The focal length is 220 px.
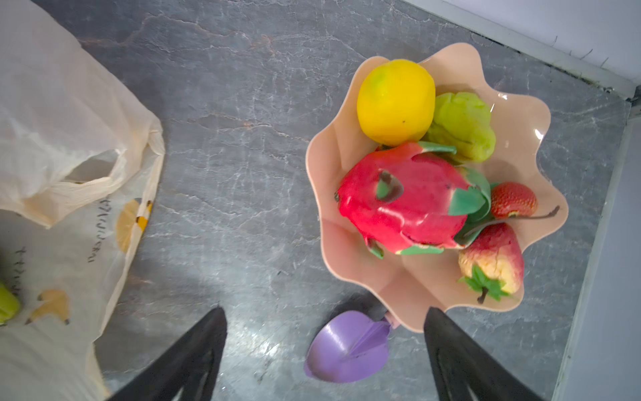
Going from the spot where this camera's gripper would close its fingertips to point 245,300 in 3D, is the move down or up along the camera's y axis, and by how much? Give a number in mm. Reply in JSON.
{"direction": "down", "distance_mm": 66}

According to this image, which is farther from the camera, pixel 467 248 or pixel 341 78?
pixel 341 78

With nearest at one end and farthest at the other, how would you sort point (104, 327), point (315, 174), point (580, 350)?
point (315, 174) → point (104, 327) → point (580, 350)

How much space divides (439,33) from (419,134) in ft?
0.587

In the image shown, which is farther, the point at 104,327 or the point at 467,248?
the point at 104,327

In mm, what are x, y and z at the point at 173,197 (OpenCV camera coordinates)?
(-174, 5, 262)

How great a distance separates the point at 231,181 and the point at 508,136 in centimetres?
31.2

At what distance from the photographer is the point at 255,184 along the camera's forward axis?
26.8 cm

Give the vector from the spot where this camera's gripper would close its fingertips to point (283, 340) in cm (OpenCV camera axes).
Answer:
(-4.6, 11.0, 17.0)

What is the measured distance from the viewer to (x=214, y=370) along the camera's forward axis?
0.088m

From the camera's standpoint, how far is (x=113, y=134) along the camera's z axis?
212mm

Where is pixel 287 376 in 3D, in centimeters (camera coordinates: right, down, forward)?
(-4.2, 20.0, 26.4)

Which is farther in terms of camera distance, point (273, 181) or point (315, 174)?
point (273, 181)

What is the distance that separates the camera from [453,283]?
0.237 metres

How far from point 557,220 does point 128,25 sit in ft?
1.663

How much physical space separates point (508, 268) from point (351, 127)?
18.4cm

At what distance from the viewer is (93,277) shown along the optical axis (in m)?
0.253

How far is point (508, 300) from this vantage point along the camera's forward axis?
0.211m

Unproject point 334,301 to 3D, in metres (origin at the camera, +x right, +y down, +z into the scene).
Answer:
(0.013, 0.121, 0.270)

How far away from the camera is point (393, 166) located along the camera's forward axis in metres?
0.187

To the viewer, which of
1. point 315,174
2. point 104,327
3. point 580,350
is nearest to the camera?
point 315,174

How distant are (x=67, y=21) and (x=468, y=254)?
497mm

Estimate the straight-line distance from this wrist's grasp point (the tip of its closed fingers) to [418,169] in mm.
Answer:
136

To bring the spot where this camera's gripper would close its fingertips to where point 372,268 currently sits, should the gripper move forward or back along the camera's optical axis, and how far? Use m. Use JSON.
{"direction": "forward", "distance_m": 0.141}

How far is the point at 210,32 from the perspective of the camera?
27.1cm

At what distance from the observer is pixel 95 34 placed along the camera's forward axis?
0.860 feet

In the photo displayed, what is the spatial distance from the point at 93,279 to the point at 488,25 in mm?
582
